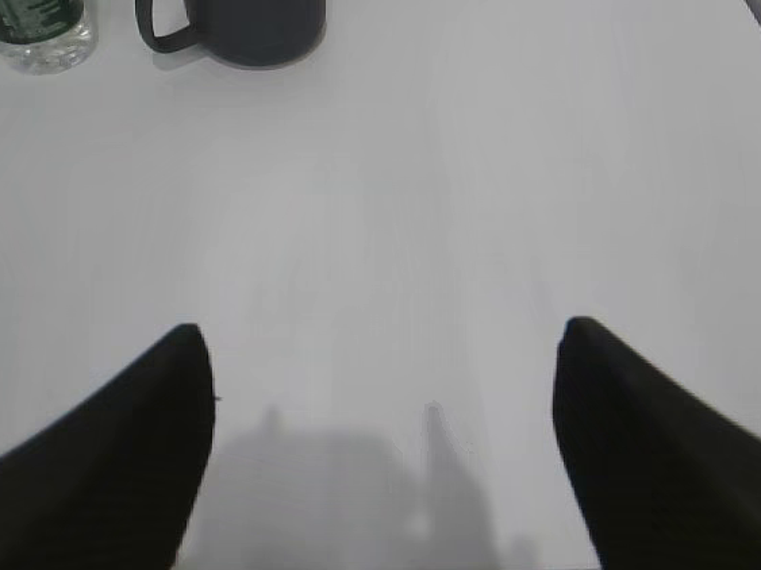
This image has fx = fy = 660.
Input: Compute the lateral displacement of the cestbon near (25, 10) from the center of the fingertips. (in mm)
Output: Left: 199 mm
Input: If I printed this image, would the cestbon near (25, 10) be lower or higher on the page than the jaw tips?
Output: Higher
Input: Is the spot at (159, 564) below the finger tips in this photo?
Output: Yes
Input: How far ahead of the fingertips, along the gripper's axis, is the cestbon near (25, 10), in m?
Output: 0.302 m
